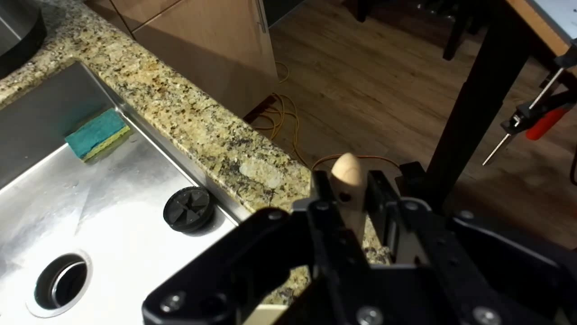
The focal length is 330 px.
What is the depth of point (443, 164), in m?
0.936
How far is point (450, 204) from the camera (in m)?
1.268
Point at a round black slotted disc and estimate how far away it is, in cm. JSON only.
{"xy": [188, 210], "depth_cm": 56.7}
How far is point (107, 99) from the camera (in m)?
0.703
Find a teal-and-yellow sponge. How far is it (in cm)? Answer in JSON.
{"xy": [96, 135], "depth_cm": 68.5}
